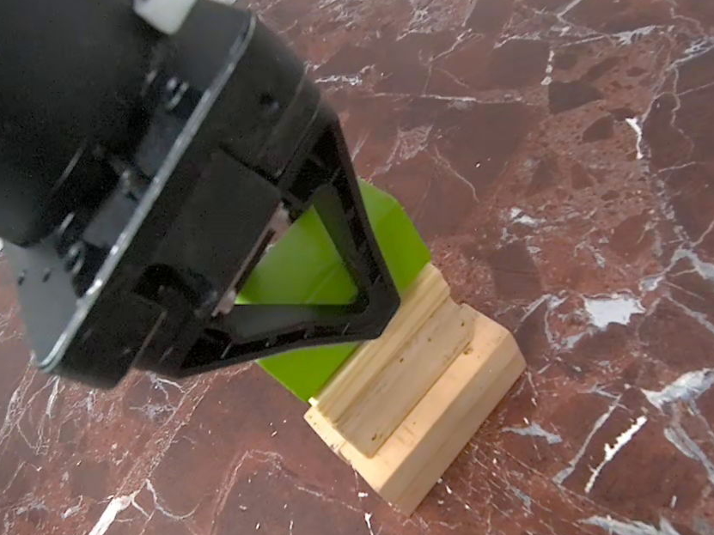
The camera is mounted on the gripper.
Need depth of point (542, 79) from the camera.
a) 52.9 centimeters
b) 34.0 centimeters
Answer: b) 34.0 centimeters
Estimate the camera's range to point (88, 72).
a) 4.0 centimeters
b) 10.1 centimeters
c) 2.5 centimeters
d) 6.4 centimeters
Answer: b) 10.1 centimeters
What is the distance between the camera and point (576, 332)?
a) 108.7 centimeters
b) 24.2 centimeters
c) 11.4 centimeters
d) 51.3 centimeters
Answer: b) 24.2 centimeters
